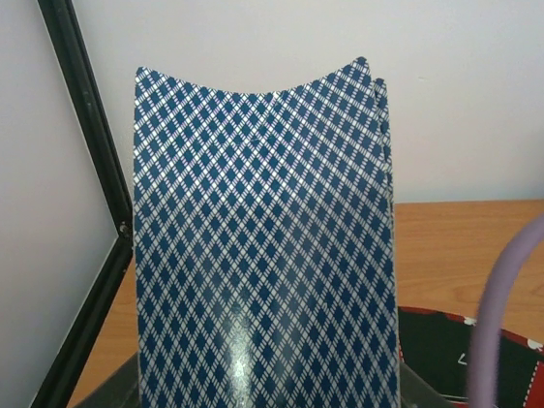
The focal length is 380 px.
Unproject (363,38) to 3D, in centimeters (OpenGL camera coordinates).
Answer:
(11.8, 21.3, -49.6)

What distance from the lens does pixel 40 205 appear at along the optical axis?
1.443ft

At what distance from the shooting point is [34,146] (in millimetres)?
431

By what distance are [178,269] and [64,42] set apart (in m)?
0.520

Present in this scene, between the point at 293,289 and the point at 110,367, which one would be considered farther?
the point at 110,367

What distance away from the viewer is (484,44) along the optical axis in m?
0.501

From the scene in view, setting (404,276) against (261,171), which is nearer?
(261,171)

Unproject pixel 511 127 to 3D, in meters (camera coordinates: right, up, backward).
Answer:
(0.351, 0.112, -0.567)

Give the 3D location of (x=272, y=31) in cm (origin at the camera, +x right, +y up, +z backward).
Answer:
(0.0, 22.2, -49.1)

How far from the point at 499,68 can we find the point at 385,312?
57.2cm

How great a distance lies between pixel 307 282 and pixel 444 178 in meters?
0.614

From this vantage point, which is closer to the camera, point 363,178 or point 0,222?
point 363,178

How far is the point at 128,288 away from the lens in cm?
48.0

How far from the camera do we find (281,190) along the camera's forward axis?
0.238ft

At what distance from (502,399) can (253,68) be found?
465 mm

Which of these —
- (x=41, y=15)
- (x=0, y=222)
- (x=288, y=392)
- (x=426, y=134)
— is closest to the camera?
(x=288, y=392)

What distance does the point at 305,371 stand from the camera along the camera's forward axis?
6.6 centimetres

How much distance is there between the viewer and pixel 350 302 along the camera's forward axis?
0.067m

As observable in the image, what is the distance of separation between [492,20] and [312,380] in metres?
0.562

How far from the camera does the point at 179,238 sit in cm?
7.0

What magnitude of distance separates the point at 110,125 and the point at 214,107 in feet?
1.793

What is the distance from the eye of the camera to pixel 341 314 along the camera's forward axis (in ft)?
0.220

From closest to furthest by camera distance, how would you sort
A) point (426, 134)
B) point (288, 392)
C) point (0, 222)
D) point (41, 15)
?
point (288, 392) < point (0, 222) < point (41, 15) < point (426, 134)
